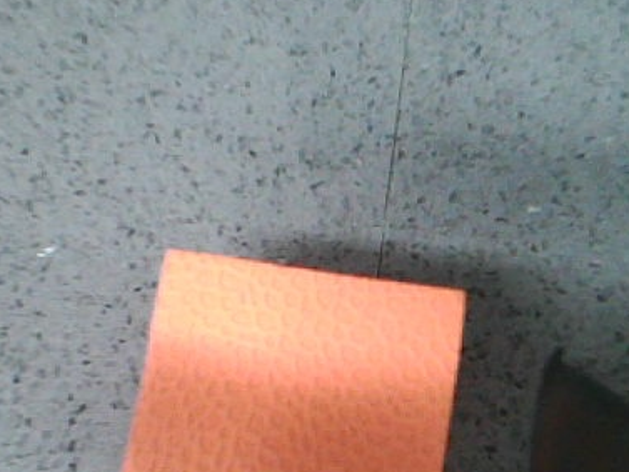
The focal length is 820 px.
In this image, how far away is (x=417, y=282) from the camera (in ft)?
0.734

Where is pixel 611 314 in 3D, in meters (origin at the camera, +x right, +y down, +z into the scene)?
(0.076, 0.020, 0.220)

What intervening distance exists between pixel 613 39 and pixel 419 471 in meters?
0.145

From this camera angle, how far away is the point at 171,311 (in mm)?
164

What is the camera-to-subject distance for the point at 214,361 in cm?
16.1

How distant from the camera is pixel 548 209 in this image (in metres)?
0.227

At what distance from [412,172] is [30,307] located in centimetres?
11.4

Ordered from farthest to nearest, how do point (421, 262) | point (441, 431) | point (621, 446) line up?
1. point (421, 262)
2. point (441, 431)
3. point (621, 446)

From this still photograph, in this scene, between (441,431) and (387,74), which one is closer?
(441,431)

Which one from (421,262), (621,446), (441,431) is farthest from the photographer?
(421,262)

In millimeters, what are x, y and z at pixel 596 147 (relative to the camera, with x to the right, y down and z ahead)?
(76, -24, 231)

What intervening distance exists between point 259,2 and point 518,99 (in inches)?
3.19

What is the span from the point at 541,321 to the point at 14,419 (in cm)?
14.2

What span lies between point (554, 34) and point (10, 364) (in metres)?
0.179

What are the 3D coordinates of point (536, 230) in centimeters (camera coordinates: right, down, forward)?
(5.9, -0.1, 22.6)

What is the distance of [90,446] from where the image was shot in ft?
0.712

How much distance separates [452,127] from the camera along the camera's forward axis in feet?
0.769

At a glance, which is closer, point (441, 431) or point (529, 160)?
point (441, 431)

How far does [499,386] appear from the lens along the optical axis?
0.710 feet

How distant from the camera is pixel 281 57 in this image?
242mm

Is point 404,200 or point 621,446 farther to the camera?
point 404,200

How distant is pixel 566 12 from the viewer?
242 mm

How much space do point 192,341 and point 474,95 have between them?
0.388 feet
